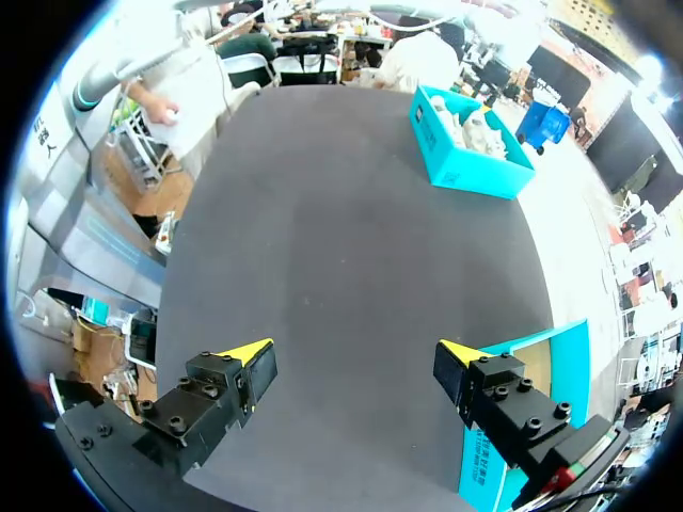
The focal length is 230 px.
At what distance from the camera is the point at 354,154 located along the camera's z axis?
1.819ft

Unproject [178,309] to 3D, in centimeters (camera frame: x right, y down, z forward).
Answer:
(-37.3, 10.0, 35.5)

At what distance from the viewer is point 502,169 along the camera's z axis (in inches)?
17.74

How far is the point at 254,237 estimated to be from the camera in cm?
43.5

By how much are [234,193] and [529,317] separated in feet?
2.609

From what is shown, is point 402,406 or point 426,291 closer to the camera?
point 402,406

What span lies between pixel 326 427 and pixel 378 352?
169 mm

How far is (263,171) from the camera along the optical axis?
0.507m

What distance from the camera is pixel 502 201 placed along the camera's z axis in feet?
1.835

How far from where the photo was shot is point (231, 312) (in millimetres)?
372

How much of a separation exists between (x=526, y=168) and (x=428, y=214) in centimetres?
32.8

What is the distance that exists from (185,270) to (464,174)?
2.288 ft

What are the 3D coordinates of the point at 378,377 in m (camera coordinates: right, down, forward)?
(0.038, 0.202, 0.358)

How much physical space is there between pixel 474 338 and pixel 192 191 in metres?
0.773

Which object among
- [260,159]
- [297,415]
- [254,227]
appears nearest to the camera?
[297,415]

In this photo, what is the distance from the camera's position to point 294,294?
39.9 centimetres

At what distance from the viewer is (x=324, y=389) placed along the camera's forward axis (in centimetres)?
34.1

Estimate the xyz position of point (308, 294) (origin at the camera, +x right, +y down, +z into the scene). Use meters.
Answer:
(-0.087, 0.060, 0.403)

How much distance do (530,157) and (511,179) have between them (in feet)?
8.705

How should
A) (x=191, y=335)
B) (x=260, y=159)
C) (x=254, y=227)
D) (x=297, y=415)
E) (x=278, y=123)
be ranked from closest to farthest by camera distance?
1. (x=297, y=415)
2. (x=191, y=335)
3. (x=254, y=227)
4. (x=260, y=159)
5. (x=278, y=123)

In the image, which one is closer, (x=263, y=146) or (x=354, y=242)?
(x=354, y=242)

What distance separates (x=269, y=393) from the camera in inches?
12.83
